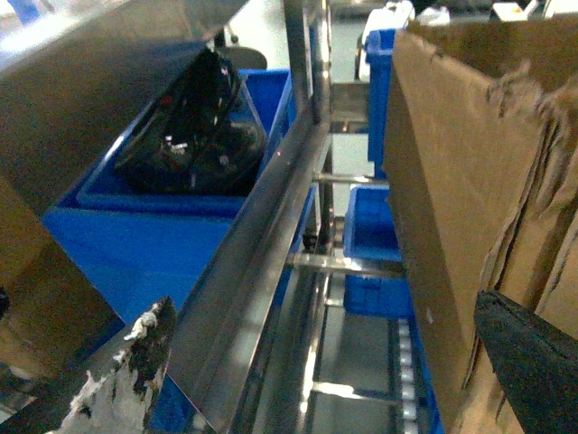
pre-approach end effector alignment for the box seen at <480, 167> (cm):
right by 8.4, up by 0.2
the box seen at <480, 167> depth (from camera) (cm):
18.3
